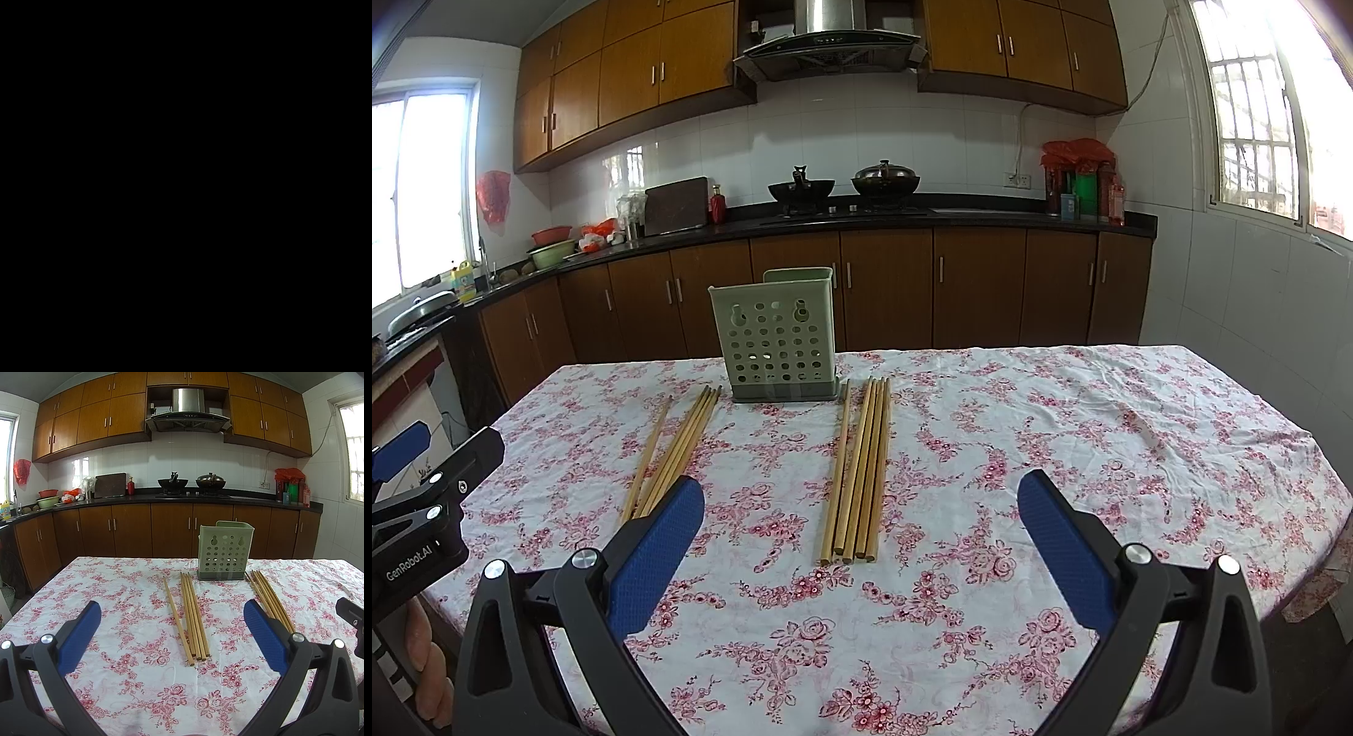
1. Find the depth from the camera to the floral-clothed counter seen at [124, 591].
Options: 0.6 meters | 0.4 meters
0.4 meters
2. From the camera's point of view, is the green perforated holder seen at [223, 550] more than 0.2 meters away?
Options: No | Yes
Yes
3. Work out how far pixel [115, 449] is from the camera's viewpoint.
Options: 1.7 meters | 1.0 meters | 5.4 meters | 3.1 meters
1.7 meters
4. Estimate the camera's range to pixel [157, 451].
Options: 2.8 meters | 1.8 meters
1.8 meters
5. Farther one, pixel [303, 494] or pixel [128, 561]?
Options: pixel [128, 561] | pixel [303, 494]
pixel [303, 494]
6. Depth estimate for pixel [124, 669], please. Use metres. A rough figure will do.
0.2 meters.
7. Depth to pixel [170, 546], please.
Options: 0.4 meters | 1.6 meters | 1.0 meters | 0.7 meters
1.6 meters
